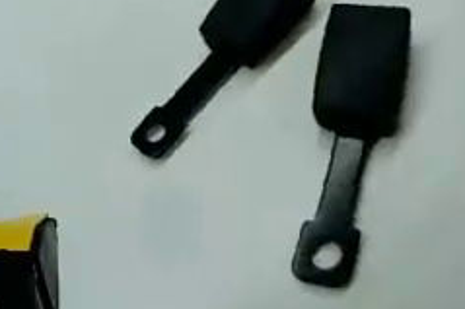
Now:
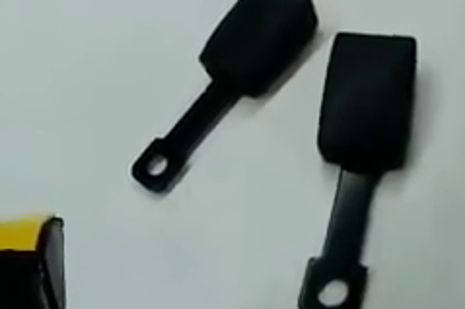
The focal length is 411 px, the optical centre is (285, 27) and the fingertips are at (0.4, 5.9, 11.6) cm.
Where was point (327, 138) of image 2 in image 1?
[322, 106]
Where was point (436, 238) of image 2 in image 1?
[429, 205]
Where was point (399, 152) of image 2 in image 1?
[393, 119]
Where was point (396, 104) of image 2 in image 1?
[390, 73]
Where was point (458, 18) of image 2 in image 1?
out of view
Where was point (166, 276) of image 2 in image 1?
[161, 241]
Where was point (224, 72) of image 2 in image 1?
[223, 43]
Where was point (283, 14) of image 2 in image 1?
out of view
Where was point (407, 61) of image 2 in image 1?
[402, 30]
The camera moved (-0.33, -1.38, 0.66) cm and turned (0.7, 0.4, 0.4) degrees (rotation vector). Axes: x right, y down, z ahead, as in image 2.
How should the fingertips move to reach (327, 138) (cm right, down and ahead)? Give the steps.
Match in image 1: (322, 106)
Lens distortion: too large to triangulate
Depth by eye: about 19.6 cm
Right of the camera: about 2.1 cm
Down from the camera: about 5.5 cm
Offset = (right, down, depth) - fingertips = (2.1, 5.5, 19.6) - (0.4, 5.9, 11.6) = (1.7, -0.4, 8.0) cm
Between the fingers? no
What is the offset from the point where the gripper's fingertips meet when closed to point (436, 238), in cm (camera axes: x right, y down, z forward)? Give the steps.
Match in image 1: (429, 205)
Lens distortion: too large to triangulate
Depth by eye: about 16.6 cm
Right of the camera: about 7.1 cm
Down from the camera: about 9.9 cm
Offset = (right, down, depth) - fingertips = (7.1, 9.9, 16.6) - (0.4, 5.9, 11.6) = (6.7, 4.0, 5.0) cm
Between the fingers? no
